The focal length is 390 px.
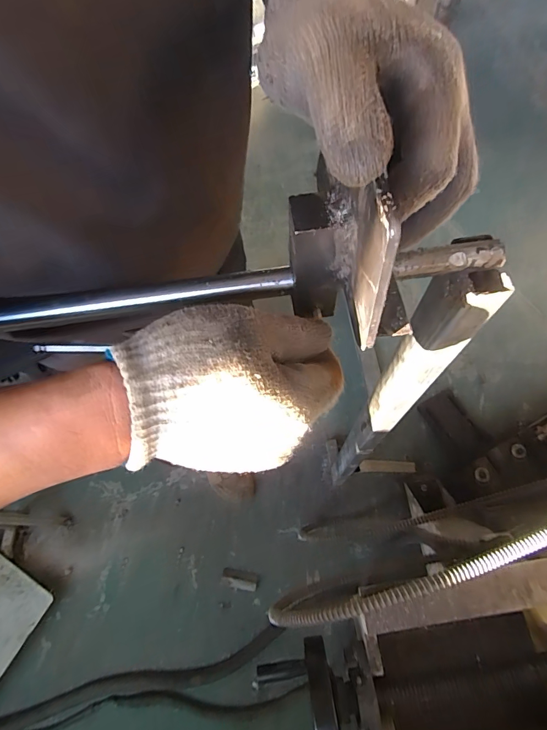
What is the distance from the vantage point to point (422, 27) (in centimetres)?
17.6

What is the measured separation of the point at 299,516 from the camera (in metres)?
1.179

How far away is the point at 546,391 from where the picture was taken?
1277mm

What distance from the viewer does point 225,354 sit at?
193 millimetres

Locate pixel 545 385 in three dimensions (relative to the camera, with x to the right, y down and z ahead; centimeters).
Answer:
(89.6, 6.8, 129.0)

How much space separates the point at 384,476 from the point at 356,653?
0.673 meters

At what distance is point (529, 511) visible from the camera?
938mm

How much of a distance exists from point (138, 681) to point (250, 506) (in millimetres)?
515

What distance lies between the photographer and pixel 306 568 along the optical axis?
1120 mm

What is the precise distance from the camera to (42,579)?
1129 millimetres

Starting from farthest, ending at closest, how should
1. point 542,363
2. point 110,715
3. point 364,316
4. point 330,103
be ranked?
point 542,363
point 110,715
point 364,316
point 330,103

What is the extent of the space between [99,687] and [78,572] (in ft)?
0.949

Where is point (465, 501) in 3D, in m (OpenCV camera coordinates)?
(0.518, 0.369, 1.056)

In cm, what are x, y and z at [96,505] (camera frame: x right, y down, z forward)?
(-54.6, 43.4, 120.7)

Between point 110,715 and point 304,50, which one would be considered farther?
point 110,715

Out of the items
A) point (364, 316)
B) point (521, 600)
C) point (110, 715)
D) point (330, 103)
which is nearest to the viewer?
point (330, 103)

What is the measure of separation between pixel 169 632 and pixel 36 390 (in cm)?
115.3

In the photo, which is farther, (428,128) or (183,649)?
(183,649)

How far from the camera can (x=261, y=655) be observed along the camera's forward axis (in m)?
1.018

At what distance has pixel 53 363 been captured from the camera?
1.422ft

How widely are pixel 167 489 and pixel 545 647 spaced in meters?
0.960

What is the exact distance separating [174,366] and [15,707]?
1.353 meters

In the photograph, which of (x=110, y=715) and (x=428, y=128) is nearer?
(x=428, y=128)
